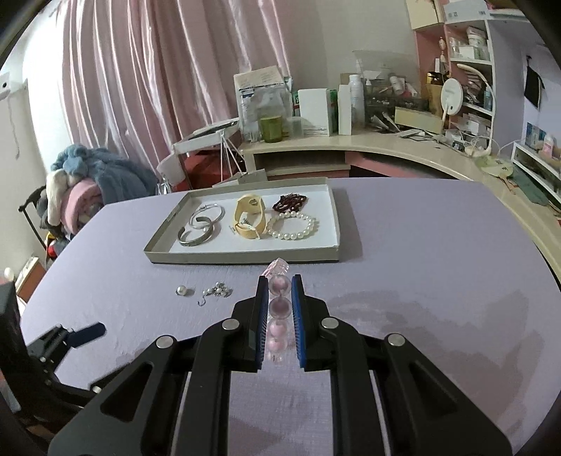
proximity winner the cluttered desk at (x=351, y=140) vs the grey tray at (x=242, y=258) = the grey tray
Euclidean distance the grey tray at (x=242, y=258) to the point at (x=102, y=150) = 133.6 centimetres
further back: the point at (x=151, y=93) or the pearl stud at (x=181, y=290) = the point at (x=151, y=93)
the purple table at (x=421, y=263) ↔ the cluttered desk at (x=351, y=140) distance = 58.4 centimetres
lens-to-point at (x=409, y=298) distance = 20.0 centimetres
the point at (x=102, y=150) behind the purple table at (x=421, y=263) (depth) = 69.5 centimetres
